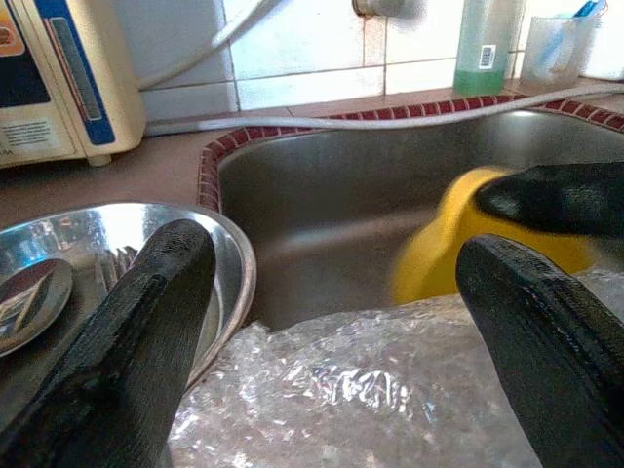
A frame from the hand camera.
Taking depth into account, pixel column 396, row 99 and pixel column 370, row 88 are 40 mm apart.
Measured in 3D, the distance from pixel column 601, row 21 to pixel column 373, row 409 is 613 mm.
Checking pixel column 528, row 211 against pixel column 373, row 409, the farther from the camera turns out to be pixel column 528, row 211.
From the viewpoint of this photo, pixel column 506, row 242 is 94 mm away.
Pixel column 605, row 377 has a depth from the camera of 58 mm.
